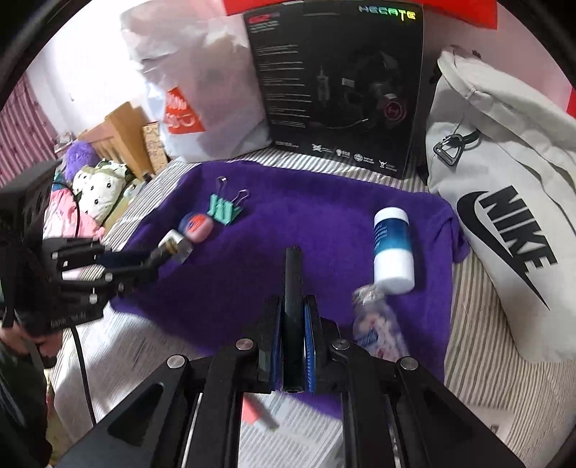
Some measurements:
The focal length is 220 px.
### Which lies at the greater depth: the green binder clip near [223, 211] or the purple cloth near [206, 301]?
the green binder clip

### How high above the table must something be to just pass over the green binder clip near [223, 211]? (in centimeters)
2.7 cm

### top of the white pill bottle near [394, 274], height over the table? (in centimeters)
4.0 cm

